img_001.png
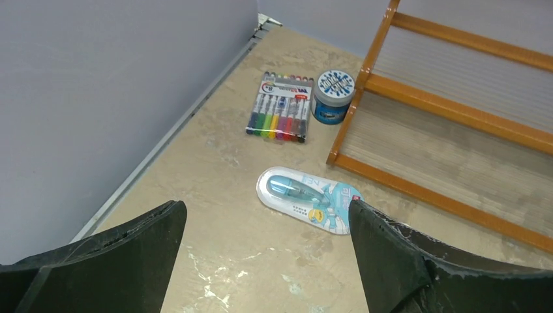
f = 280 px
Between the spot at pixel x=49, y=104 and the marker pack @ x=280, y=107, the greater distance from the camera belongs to the marker pack @ x=280, y=107.
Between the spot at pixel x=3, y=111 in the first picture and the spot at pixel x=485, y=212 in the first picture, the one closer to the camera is the spot at pixel x=3, y=111 in the first picture.
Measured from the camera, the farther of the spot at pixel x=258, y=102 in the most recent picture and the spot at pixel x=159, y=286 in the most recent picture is the spot at pixel x=258, y=102 in the most recent picture.
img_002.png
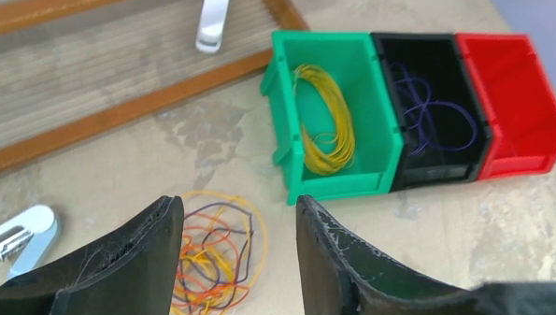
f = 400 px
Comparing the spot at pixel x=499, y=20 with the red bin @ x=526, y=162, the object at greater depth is the spot at pixel x=499, y=20.
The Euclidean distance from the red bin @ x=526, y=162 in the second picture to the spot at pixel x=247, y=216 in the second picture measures 358 mm.
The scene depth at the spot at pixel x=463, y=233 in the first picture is 404 mm.
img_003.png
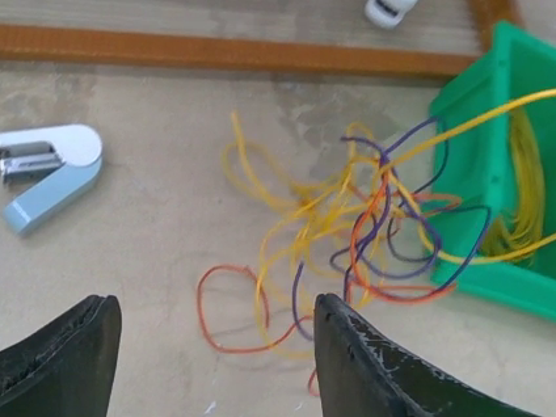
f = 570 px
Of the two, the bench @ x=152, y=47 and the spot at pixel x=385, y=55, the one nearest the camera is the bench @ x=152, y=47.
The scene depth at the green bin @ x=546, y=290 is 389 mm.
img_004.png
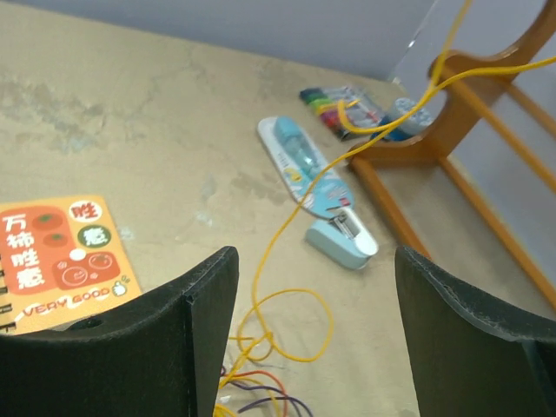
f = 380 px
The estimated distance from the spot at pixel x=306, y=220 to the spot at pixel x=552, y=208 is 339 mm.
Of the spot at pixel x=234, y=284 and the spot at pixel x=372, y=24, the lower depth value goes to the spot at pixel x=234, y=284.
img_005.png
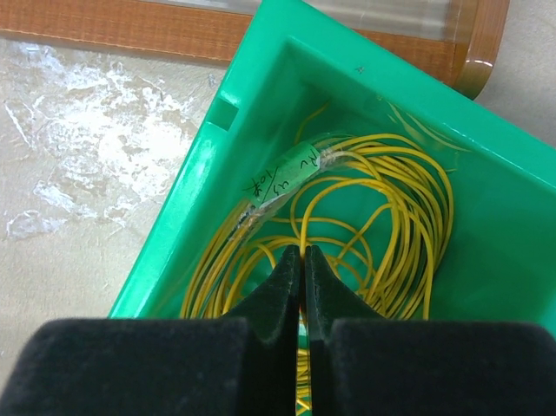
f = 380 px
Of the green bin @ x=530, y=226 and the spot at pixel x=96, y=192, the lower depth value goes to the green bin @ x=530, y=226.
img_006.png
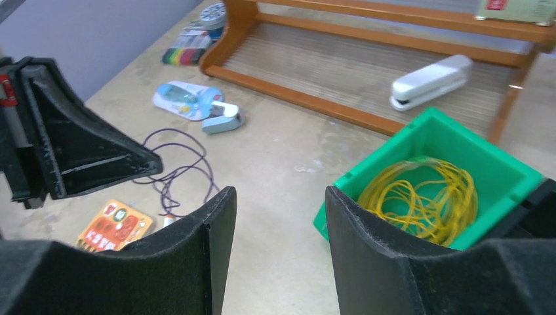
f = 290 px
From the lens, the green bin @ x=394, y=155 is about 309 mm away.
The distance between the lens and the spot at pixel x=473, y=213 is 309 mm.
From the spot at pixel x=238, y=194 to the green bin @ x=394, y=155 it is 217 mm.
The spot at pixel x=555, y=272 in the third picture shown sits 427 mm from the camera.
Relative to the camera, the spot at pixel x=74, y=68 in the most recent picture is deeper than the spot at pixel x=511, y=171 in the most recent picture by 373 mm.
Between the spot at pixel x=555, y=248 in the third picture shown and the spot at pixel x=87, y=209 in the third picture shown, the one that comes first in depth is the spot at pixel x=87, y=209 in the third picture shown.
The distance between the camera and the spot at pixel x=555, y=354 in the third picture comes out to 428 mm.
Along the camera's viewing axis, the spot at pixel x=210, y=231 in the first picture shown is 404 mm out.
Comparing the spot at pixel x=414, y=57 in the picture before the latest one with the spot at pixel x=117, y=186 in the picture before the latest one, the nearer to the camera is the spot at pixel x=414, y=57 in the picture before the latest one.
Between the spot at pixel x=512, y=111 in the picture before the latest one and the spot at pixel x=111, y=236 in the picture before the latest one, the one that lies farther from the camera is the spot at pixel x=111, y=236 in the picture before the latest one.
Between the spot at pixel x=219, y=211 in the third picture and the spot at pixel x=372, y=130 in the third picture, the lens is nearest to the spot at pixel x=219, y=211 in the third picture.
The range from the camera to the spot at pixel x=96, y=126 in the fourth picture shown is 387 mm.
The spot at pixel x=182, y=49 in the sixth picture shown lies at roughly 623 mm from the camera.
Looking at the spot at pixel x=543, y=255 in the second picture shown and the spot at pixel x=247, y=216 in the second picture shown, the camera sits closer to the spot at pixel x=247, y=216 in the second picture shown.
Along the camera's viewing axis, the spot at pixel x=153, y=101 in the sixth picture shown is 567 mm out.
